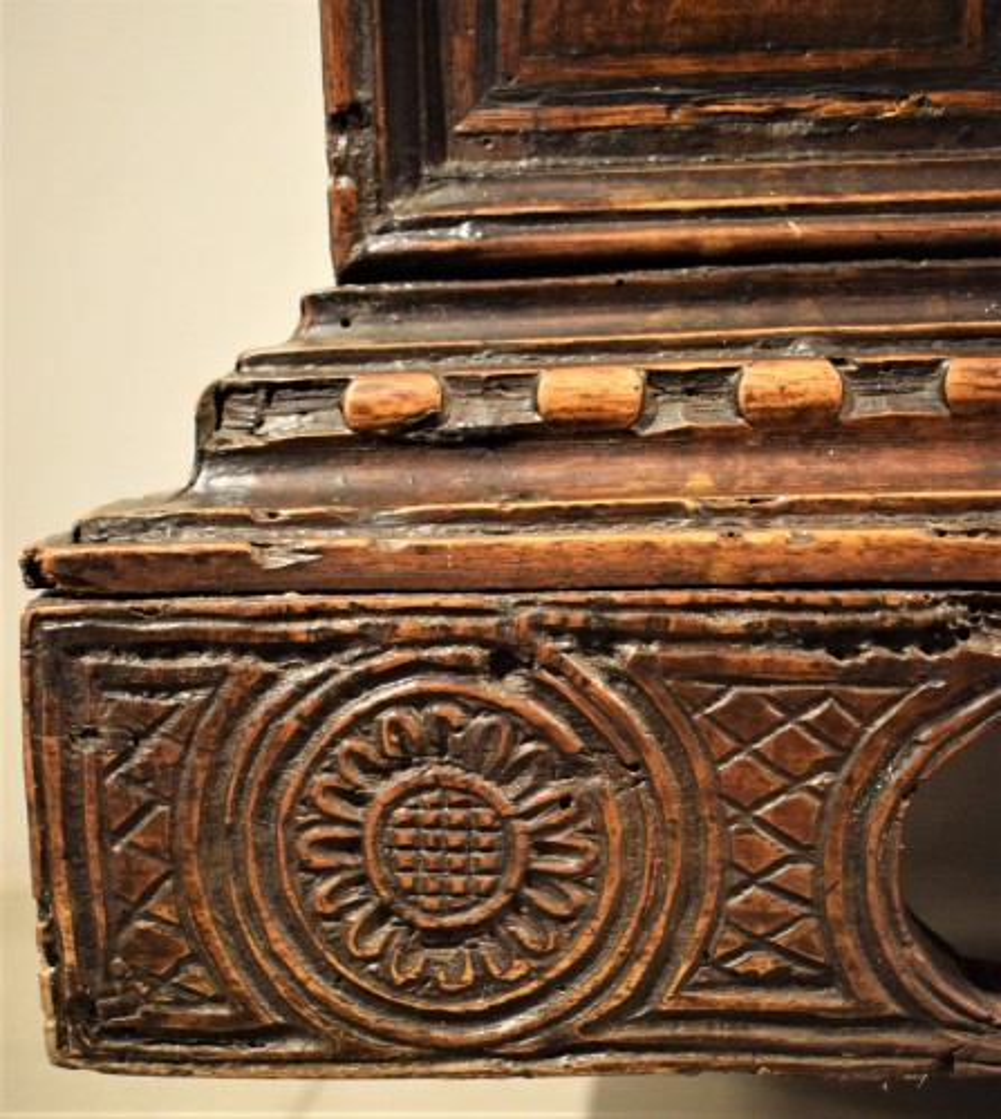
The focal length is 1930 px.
For this image, determine the depth of the spot at x=101, y=663.
Options: 0.486 m | 0.827 m
Answer: 0.486 m
For this image, determine the depth of the circular carved medallion at x=440, y=849.
Options: 0.254 m | 0.487 m | 0.133 m | 0.934 m
Answer: 0.487 m
For this image, determine the depth of the cross-hatched center of rosette at x=444, y=849.
Options: 0.487 m | 1.293 m | 0.794 m
Answer: 0.487 m
For this image, determine the depth of the oval wooden boss at x=789, y=392.
Options: 1.016 m | 0.485 m
Answer: 0.485 m
For this image, determine the depth of the spot at x=814, y=885.
Options: 0.226 m | 0.482 m | 2.203 m | 1.031 m
Answer: 0.482 m
